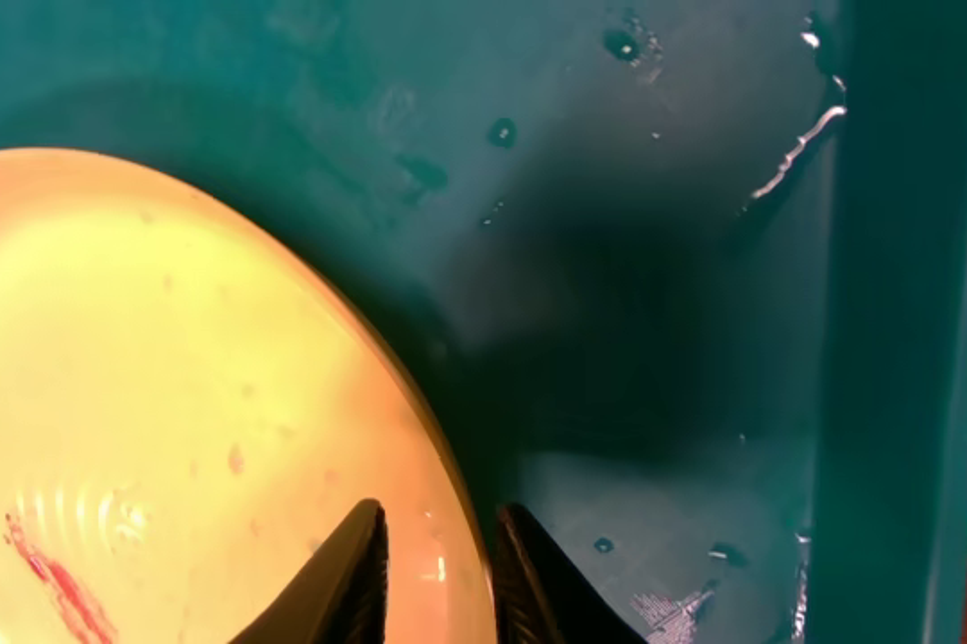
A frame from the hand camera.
(1) The plate at pixel (138, 394), left or right of the fingertips, and how much?
A. left by 7 cm
B. right by 7 cm
Solution: A.
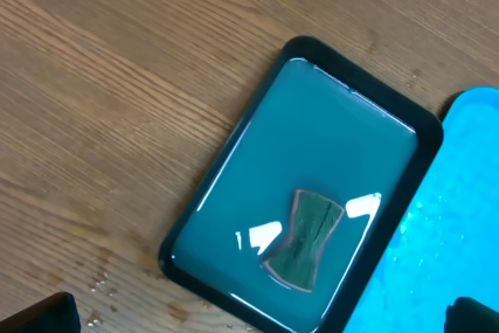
(2) The dark tray at pixel (209, 191), left or right of the fingertips, and how much?
A. left by 5 cm
B. right by 5 cm
Solution: A.
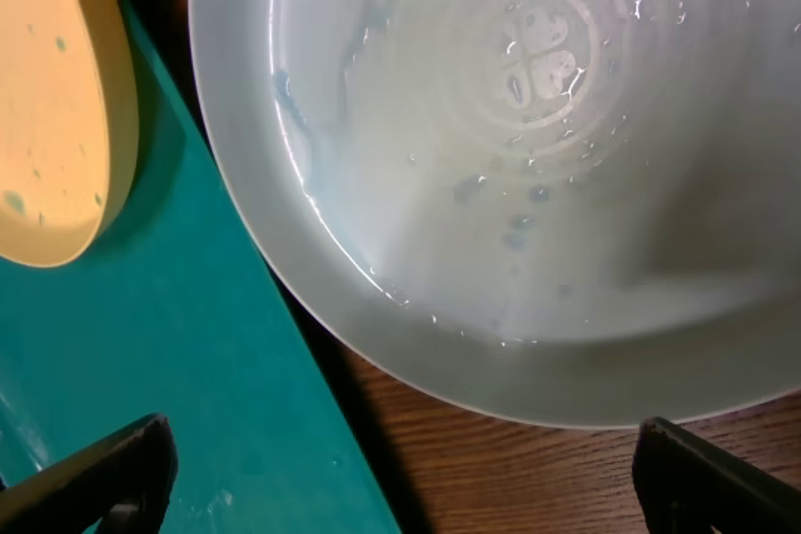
(3) The yellow plate at pixel (21, 134), left or right of the fingertips, and how much?
A. left by 17 cm
B. right by 17 cm
Solution: A.
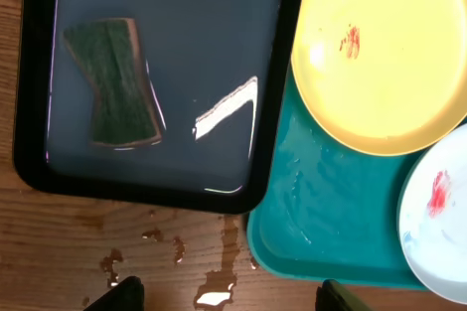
(4) The dark tray at pixel (210, 60), left or right of the fingertips, and how much? A rough figure will do.
Solution: Left by 2 cm.
